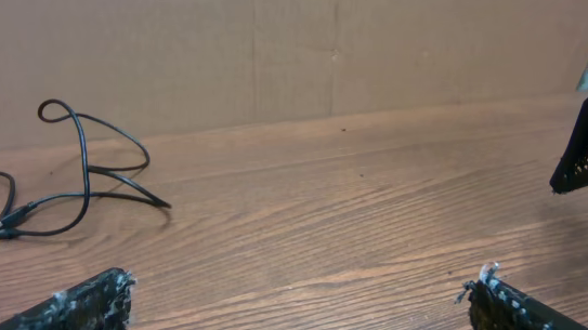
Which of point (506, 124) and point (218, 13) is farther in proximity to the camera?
point (506, 124)

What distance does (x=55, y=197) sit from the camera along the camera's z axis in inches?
17.02

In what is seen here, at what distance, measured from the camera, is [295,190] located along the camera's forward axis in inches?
17.80

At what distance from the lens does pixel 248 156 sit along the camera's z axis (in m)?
0.53

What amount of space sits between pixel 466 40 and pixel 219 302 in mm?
682

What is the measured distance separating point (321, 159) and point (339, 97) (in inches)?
7.64

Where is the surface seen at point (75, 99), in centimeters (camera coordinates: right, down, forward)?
(-33.2, -10.0, 54.1)

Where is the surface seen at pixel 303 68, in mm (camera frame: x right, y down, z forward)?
(18, -171, 625)

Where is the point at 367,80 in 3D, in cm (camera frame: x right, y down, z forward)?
(14.2, -16.2, 67.2)

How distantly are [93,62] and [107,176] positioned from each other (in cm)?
18.2

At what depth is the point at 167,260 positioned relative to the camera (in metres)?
0.34

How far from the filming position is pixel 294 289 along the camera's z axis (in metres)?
0.31

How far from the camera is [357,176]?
483mm

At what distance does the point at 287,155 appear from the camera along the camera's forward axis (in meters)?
0.54

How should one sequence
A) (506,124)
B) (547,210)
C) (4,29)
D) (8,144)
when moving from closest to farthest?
(547,210) → (4,29) → (8,144) → (506,124)

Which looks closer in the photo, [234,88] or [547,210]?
[547,210]

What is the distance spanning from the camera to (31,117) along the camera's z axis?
1.754 feet

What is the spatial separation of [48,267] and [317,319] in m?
0.26

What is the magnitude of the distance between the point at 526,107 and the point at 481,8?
9.42 inches

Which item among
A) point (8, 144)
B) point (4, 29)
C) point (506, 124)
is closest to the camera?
point (4, 29)

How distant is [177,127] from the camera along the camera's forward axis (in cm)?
60.5

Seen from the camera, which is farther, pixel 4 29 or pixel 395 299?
pixel 4 29

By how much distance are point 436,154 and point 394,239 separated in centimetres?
23.0
